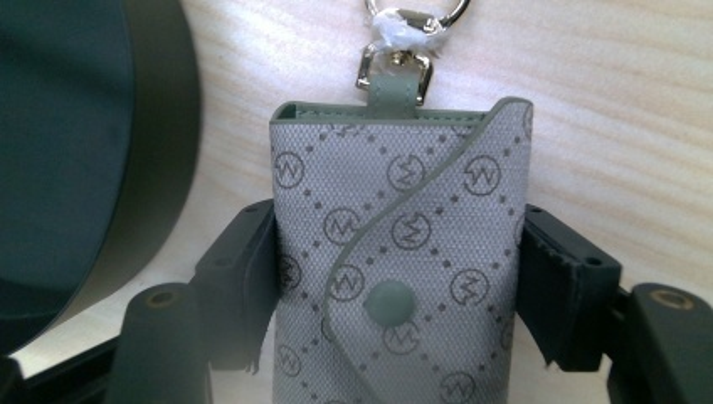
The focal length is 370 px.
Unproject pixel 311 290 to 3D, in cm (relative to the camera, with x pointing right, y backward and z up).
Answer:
(-0.9, -7.9, -1.9)

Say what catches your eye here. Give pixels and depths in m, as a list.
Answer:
- grey key pouch (402, 253): 0.076 m

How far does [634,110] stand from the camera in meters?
0.10

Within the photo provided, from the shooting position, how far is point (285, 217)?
76mm

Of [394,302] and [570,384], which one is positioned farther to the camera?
[570,384]

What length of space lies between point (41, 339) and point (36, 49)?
9.1cm

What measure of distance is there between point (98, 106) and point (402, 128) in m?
0.09

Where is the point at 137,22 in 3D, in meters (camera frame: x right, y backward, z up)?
(-0.050, -0.084, 0.041)

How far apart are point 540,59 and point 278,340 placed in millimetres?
96

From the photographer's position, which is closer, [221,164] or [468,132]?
[468,132]

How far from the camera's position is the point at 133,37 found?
0.08 metres

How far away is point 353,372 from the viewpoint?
8.8cm

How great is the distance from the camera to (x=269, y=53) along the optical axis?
0.10 meters

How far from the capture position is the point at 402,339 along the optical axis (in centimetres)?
8.1

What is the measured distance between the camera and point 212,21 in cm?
10.0

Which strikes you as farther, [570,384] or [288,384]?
[570,384]

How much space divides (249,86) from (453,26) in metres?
0.06

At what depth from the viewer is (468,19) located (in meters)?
0.10
